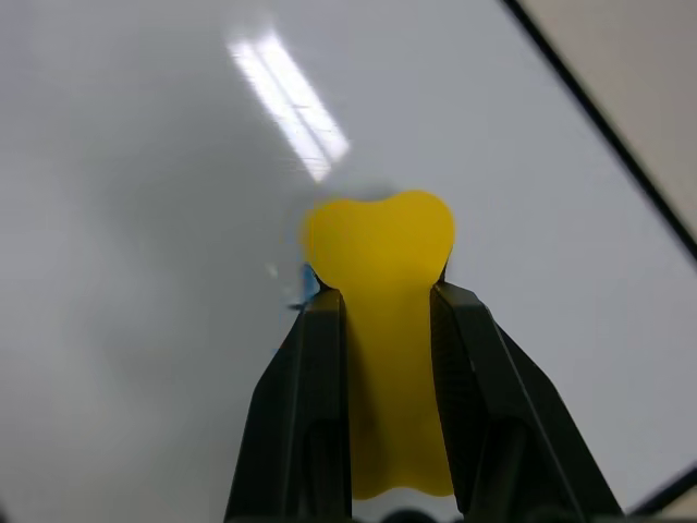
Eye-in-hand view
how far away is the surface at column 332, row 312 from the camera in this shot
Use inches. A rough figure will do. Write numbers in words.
three inches
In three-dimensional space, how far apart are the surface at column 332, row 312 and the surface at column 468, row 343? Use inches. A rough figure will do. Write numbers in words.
one inch
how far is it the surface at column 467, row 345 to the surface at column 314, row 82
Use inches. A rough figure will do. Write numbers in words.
four inches
